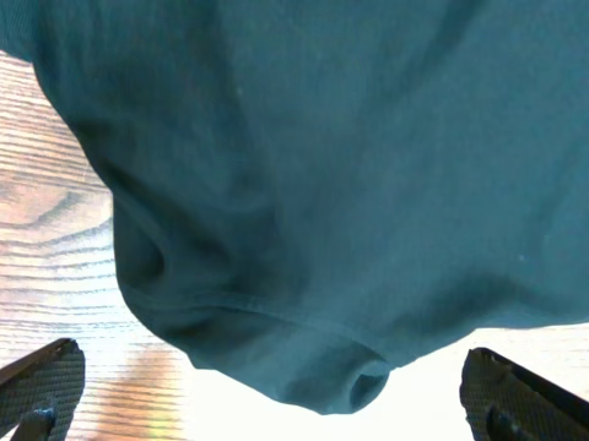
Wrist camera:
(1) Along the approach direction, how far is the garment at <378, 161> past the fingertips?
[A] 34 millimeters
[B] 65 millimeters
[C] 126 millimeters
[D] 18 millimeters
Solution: C
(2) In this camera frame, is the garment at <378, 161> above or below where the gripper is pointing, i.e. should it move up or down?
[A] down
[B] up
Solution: B
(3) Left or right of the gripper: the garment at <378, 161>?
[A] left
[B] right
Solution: B
